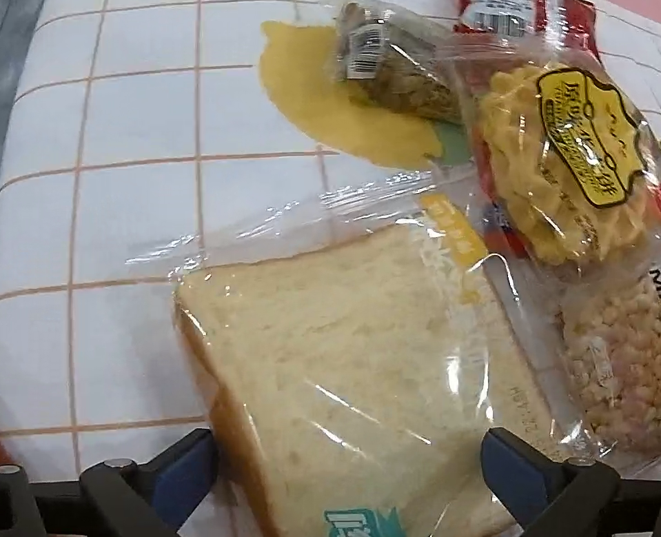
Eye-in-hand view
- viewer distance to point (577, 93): 17 cm
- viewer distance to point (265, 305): 15 cm
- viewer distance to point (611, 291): 17 cm
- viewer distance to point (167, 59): 20 cm
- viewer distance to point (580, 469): 9 cm
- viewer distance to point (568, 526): 7 cm
